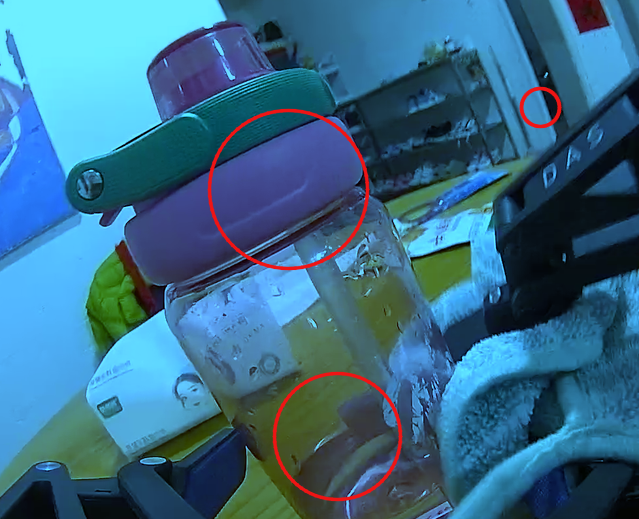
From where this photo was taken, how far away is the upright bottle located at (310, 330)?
Around 12.2 cm
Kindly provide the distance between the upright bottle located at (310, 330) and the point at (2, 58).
Around 222.7 cm
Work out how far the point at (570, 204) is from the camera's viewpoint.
Around 13.1 cm
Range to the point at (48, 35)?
Around 174.5 cm
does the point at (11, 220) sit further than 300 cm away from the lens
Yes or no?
No
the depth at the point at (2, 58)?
Around 162.5 cm
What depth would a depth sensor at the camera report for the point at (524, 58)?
Around 307.5 cm
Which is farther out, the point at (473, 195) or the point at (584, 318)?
The point at (473, 195)
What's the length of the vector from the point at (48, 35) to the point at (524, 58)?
Around 298.5 cm
